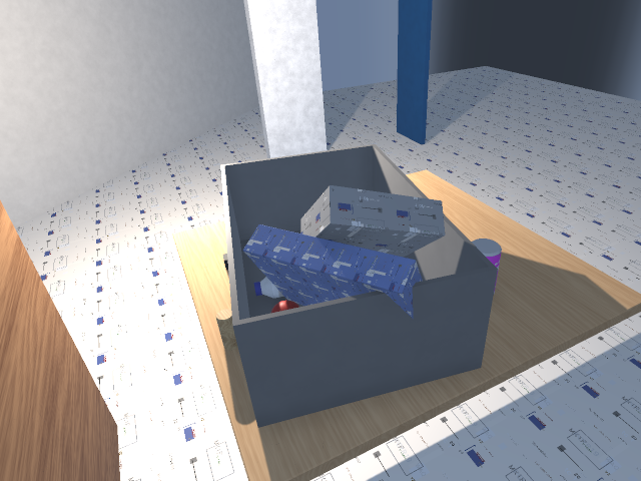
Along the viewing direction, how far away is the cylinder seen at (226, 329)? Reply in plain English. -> I'd say 32.9 inches.
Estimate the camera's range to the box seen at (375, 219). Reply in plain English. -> The camera is 26.7 inches from the box seen at (375, 219).
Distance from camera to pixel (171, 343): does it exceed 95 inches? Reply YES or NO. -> NO
